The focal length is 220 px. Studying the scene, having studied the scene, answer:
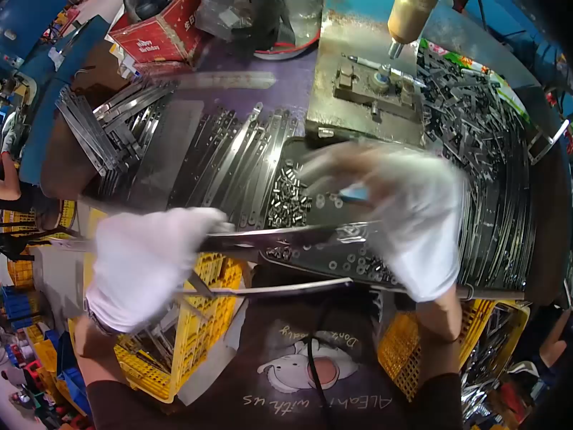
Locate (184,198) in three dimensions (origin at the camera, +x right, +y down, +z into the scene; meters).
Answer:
(-0.203, -0.032, 0.405)

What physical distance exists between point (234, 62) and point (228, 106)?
134mm

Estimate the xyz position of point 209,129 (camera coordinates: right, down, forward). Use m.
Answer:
(-0.158, -0.177, 0.412)

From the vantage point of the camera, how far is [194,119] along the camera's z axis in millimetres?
419

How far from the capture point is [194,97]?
42.5cm

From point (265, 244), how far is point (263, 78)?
0.359 m

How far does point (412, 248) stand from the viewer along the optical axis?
106 mm

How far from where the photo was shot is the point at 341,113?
0.272 metres

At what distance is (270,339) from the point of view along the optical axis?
1.022 ft

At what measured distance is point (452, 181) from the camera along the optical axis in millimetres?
92

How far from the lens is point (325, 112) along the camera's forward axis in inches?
10.77

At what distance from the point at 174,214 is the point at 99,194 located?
0.491 metres

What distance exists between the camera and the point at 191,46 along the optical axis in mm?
387

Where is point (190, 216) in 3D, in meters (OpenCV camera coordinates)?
(-0.065, 0.001, 0.140)

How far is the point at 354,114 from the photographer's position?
272 millimetres
